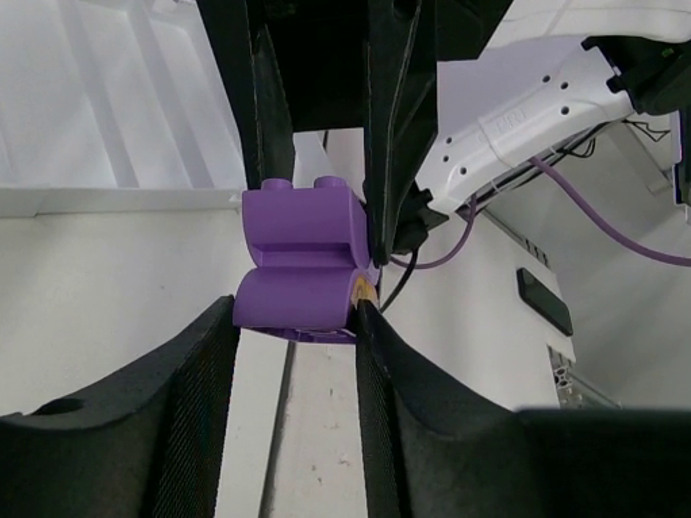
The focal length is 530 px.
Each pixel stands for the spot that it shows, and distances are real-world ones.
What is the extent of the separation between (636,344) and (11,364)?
1.511 m

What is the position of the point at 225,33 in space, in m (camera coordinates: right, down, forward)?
(-0.039, -0.073, 0.167)

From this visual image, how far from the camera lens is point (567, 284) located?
1265mm

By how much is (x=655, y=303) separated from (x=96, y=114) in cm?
132.3

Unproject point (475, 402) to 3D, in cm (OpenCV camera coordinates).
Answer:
(1.9, 2.2, 8.1)

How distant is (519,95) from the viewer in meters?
0.491

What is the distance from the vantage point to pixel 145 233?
0.466 meters

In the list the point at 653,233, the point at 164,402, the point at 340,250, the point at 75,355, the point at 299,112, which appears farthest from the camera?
the point at 653,233

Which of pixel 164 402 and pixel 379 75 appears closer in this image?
pixel 164 402

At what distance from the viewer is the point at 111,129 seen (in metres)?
0.466

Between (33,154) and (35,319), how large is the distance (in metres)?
0.146

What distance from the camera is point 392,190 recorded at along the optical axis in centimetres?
17.5

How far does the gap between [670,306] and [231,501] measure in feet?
4.204

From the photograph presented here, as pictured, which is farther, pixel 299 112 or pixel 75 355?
pixel 75 355

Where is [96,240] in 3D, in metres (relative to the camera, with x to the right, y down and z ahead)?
(-0.208, -0.016, 0.429)

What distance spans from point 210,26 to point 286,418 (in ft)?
1.240

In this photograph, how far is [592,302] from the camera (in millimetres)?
1320

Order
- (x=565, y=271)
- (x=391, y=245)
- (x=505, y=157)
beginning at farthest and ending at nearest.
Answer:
(x=565, y=271) > (x=505, y=157) > (x=391, y=245)

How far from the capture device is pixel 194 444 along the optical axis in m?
0.095

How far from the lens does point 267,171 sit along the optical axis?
0.578 feet

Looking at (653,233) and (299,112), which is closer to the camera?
(299,112)

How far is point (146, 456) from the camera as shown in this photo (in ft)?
0.228

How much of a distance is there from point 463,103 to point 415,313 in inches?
13.38
